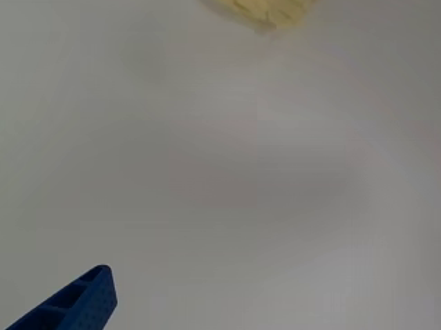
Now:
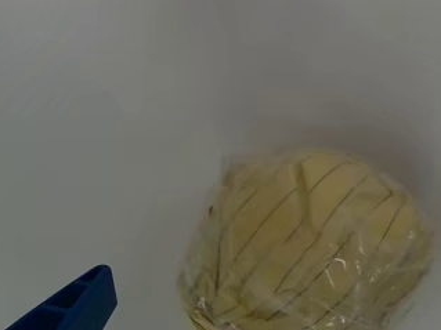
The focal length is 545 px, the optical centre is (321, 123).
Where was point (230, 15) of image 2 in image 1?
out of view
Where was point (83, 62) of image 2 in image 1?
out of view
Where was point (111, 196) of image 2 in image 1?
out of view
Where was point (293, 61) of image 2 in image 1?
out of view
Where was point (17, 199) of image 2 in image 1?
out of view
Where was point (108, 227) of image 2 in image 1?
out of view
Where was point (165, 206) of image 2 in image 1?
out of view
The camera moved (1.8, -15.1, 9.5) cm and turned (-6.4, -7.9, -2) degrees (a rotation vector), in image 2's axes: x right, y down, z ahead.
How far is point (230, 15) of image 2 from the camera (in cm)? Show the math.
Match in image 1: out of view, so can't triangulate
Depth: about 18.2 cm
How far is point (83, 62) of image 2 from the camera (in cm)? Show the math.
Match in image 1: out of view, so can't triangulate
Depth: about 18.7 cm
